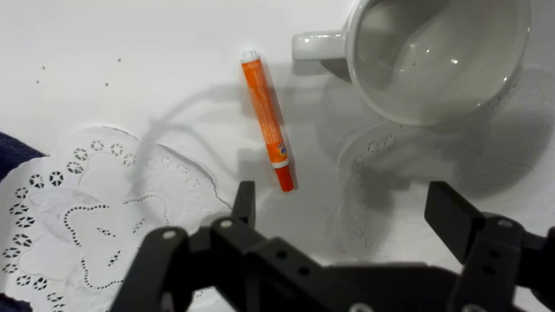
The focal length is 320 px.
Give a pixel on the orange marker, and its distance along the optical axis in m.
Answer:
(266, 121), 0.279 m

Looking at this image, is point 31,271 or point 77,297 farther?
point 77,297

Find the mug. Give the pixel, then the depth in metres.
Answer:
(434, 60), 0.249 metres

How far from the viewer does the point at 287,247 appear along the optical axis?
0.095m

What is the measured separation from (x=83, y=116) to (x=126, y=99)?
0.149 feet

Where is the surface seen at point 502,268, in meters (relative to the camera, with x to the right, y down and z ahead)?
(0.060, 0.030, 0.086)

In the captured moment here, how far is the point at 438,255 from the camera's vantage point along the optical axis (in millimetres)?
349

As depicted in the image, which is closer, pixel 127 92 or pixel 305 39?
pixel 305 39

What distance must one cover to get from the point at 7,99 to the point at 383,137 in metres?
0.343

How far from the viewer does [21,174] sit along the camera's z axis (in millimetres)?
286

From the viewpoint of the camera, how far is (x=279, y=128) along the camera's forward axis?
28.7 cm

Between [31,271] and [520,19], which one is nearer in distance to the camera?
[520,19]

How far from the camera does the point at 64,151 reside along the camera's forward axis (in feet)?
0.965

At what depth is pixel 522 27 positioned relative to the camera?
175mm

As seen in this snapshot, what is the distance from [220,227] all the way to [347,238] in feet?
0.852

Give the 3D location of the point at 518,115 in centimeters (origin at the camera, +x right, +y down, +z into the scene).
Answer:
(21.1, -3.7, 28.2)

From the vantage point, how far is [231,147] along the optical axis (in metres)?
0.302

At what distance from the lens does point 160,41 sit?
263 mm

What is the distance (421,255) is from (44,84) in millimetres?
407
